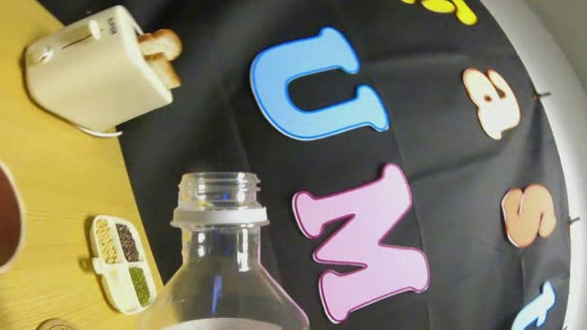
1. Let me know the depth of pixel (415,291). In inches, please.
29.7 inches
2. How far away from the viewer does pixel (216,19) sit in inches?
31.9 inches
3. From the camera, how far is pixel (334,91) in inches?
31.9 inches
4. Camera distance of pixel (382,163) in inches?
31.3 inches
5. What's the 3D distance pixel (68,86) to pixel (430,151) in inches?
31.7 inches
6. How far off is pixel (430,151) from whoever took this picture in inches?
32.5 inches
7. How far apart, point to point, are pixel (334,91) and pixel (216,19) in inches?
15.2 inches
8. What is the distance between pixel (415,291) and pixel (359,196), measured point to point in inches?
12.5 inches
